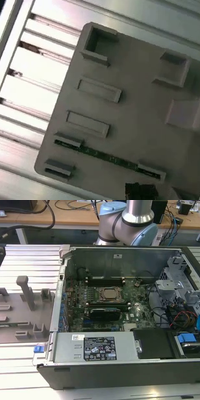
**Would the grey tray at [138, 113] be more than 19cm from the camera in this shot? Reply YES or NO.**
YES

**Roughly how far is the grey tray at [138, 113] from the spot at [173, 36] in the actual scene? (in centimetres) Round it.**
11cm

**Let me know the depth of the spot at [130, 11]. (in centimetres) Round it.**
34cm

